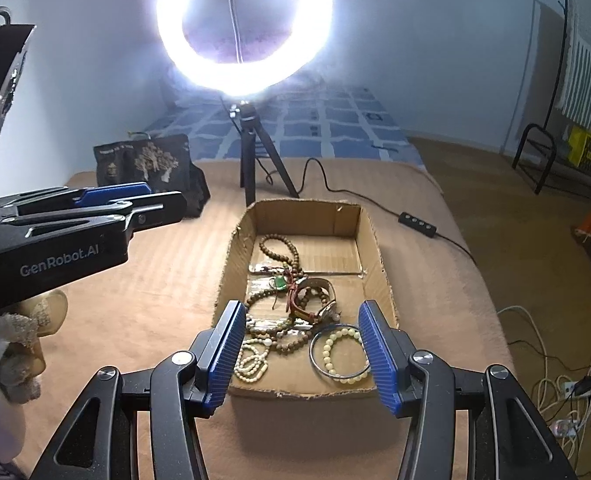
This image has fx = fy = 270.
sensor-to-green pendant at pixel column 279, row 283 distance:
33.8 cm
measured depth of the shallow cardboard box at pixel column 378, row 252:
31.0 cm
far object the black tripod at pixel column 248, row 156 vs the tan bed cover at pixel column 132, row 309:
The black tripod
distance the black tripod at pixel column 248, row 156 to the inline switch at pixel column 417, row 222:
30.2 cm
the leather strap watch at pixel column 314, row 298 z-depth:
33.5 cm
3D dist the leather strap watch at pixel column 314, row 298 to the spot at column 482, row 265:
79.2 cm
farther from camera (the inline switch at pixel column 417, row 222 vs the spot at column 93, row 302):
The inline switch at pixel column 417, row 222
